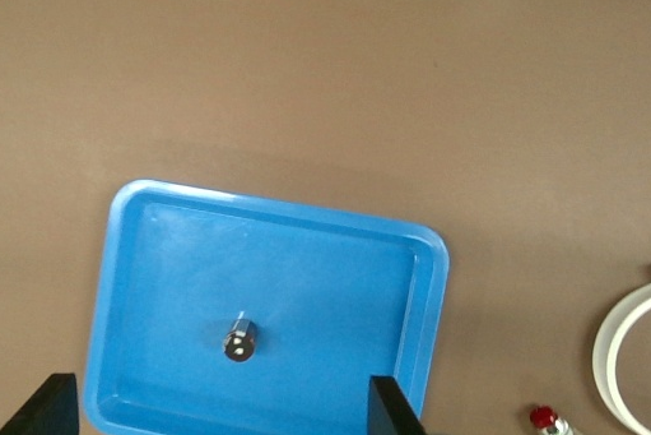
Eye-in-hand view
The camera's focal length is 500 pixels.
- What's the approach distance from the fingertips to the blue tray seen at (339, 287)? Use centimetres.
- Something like 33.7 centimetres.
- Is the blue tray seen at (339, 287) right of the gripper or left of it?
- That's right.
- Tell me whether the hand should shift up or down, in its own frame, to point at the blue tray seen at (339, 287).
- The gripper should go down.
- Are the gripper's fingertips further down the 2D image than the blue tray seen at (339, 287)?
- Yes.
